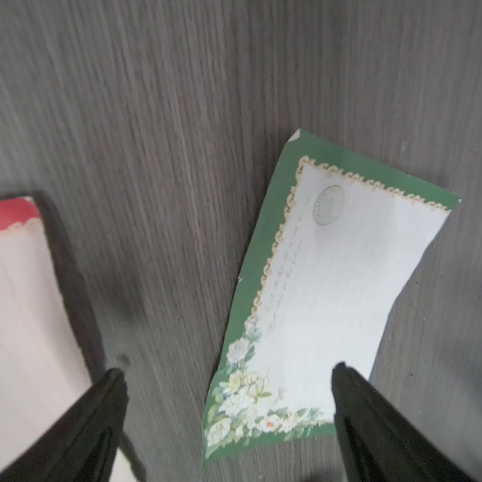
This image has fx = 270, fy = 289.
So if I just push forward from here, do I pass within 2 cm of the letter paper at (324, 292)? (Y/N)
N
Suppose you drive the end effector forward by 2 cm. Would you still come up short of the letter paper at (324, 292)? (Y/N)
Y
